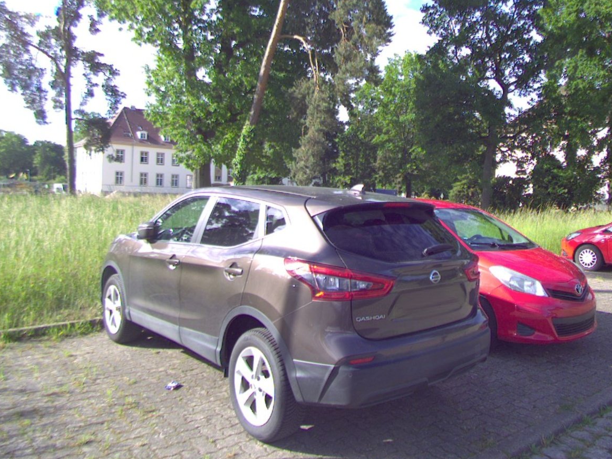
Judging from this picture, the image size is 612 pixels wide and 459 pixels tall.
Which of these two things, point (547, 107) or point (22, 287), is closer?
point (22, 287)

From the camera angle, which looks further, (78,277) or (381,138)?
(381,138)

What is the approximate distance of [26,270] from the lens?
6630 mm

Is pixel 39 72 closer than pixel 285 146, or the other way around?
pixel 285 146

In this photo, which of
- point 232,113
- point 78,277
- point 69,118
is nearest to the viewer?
point 78,277

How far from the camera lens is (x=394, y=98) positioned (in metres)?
57.8

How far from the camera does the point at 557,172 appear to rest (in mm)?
56873

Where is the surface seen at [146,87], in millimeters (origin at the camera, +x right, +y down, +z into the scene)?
(-9735, -8390, 32236)

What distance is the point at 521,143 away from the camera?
37.3 m

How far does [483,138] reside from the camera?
3433 centimetres

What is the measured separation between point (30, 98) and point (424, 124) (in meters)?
30.3

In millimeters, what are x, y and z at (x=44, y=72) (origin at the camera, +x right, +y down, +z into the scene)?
(-20444, -11831, 41668)

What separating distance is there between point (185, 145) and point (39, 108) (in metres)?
19.0

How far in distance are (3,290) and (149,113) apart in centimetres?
2690

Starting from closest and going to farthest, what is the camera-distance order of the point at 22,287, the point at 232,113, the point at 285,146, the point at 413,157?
the point at 22,287, the point at 285,146, the point at 232,113, the point at 413,157

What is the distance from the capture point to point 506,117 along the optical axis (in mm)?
36324

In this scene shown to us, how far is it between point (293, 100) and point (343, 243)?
24.8m

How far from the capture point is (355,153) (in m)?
57.4

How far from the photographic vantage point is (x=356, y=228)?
3.92 metres

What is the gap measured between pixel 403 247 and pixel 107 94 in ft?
144

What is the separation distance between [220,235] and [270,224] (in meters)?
0.73

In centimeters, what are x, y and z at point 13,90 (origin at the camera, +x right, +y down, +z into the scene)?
(-2231, -1026, 4099)

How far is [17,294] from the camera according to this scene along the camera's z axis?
6218 millimetres
